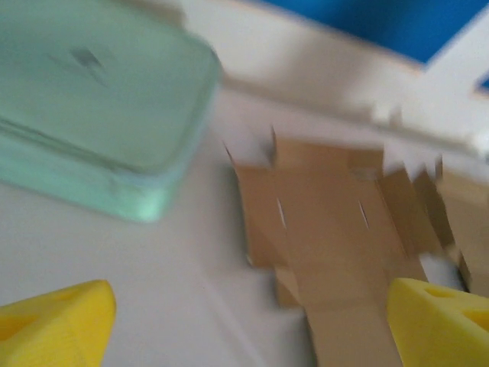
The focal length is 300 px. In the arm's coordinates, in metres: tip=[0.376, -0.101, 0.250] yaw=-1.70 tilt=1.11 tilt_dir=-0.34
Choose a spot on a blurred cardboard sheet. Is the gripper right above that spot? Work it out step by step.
Blurred cardboard sheet: pixel (336, 229)
Spot straight below the gripper: (150, 360)
Offset right in the image ≈ 0.228 m
Offset up in the image ≈ 0.167 m
Image right, in the arm's axes = (cos(yaw), sin(yaw)) = (cos(-1.70), sin(-1.70)) = (-0.129, -0.992)
Image up, in the arm's axes = (-sin(yaw), cos(yaw)) = (0.992, -0.129)
Move = offset right × image right + offset up × image up = 0.228 × (-0.129, -0.992) + 0.167 × (0.992, -0.129) = (0.136, -0.248) m
Goal = tip + move = (0.376, -0.101) + (0.136, -0.248) = (0.512, -0.349) m
Length of the move = √(0.136² + (-0.248)²) = 0.283 m
Lined up (within 0.02 m)? 0.283 ≥ 0.02, so no
